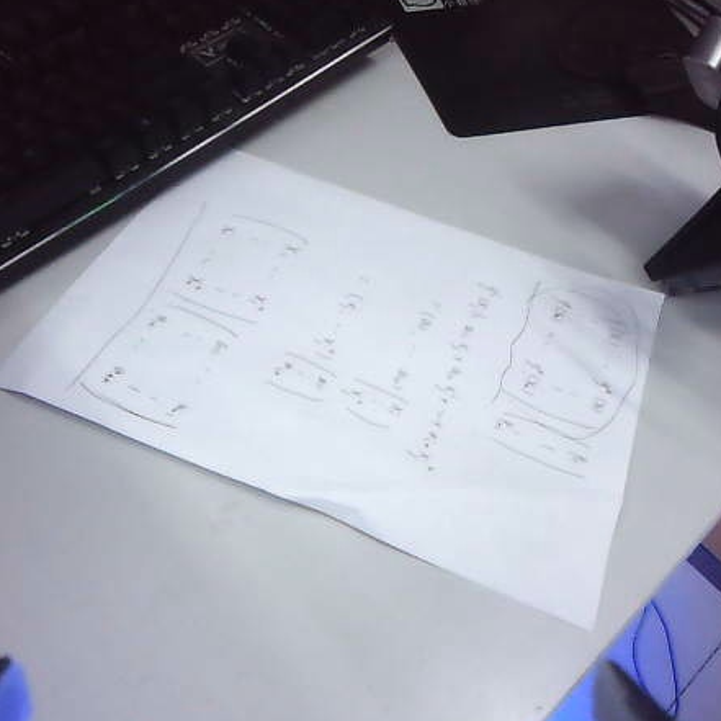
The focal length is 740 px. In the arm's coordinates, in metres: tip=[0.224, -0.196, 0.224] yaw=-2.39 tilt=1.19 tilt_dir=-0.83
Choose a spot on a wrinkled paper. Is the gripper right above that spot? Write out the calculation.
Wrinkled paper: pixel (347, 362)
Spot straight below the gripper: below the image
Offset right in the image ≈ -0.001 m
Offset up in the image ≈ 0.216 m
Image right, in the arm's axes = (cos(yaw), sin(yaw)) = (cos(-2.39), sin(-2.39)) = (-0.731, -0.683)
Image up, in the arm's axes = (-sin(yaw), cos(yaw)) = (0.683, -0.731)
Move = offset right × image right + offset up × image up = -0.001 × (-0.731, -0.683) + 0.216 × (0.683, -0.731) = (0.148, -0.157) m
New position = tip + move = (0.224, -0.196) + (0.148, -0.157) = (0.372, -0.353) m
Distance to move = √(0.148² + (-0.157)²) = 0.216 m
Lined up (within 0.02 m)? 0.216 ≥ 0.02, so no
